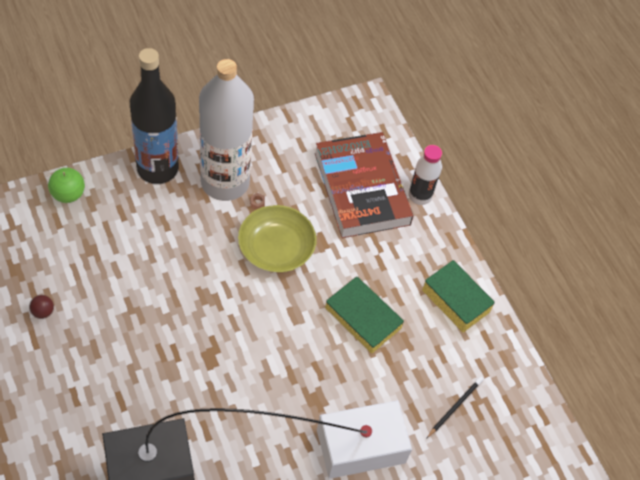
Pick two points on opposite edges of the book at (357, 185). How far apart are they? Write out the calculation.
Real size ≈ 13.4 cm
Endpoints: (328, 195), (397, 173)
Size in the image = sqrt((397 - 328)^2 + (195 - 173)^2) = 72 px
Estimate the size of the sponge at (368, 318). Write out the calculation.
Real size ≈ 11.9 cm
Endpoints: (339, 289), (388, 338)
Size in the image = sqrt((388 - 339)^2 + (338 - 289)^2) = 69 px
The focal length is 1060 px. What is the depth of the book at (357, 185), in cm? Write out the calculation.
Distance = focal length * real size / size in the image = 1060 * 13.4 / 72 = 197.3 cm
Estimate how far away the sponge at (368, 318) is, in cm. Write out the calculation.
Distance = focal length * real size / size in the image = 1060 * 11.9 / 69 = 182.8 cm
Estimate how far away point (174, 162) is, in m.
1.860
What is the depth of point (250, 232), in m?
1.838
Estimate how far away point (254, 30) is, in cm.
335.6
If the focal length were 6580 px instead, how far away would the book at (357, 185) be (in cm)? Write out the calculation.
Distance = focal length * real size / size in the image = 6580 * 13.4 / 72 = 1224.6 cm
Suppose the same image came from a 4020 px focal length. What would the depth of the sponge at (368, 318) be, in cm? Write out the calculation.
Distance = focal length * real size / size in the image = 4020 * 11.9 / 69 = 693.3 cm
